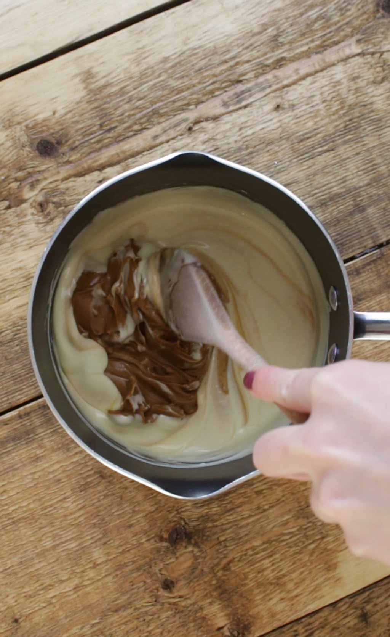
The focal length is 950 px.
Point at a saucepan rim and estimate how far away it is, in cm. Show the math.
Location: (55, 278)
Opposite edges: (98, 459), (233, 164)
Apparent span = sqrt((233 - 98)^2 + (459 - 164)^2) = 324 px
Actual span: about 16.8 cm
Depth = focal length * actual span / apparent span = 950 * 16.8 / 324 = 49.3 cm
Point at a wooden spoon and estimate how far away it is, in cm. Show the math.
Location: (203, 312)
Opposite edges: (160, 253), (296, 423)
Apparent span = sqrt((296 - 160)^2 + (423 - 253)^2) = 218 px
Actual span: about 12.9 cm
Depth = focal length * actual span / apparent span = 950 * 12.9 / 218 = 56.2 cm
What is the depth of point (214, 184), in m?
0.544
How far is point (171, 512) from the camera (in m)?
0.572
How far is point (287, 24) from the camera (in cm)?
56.9
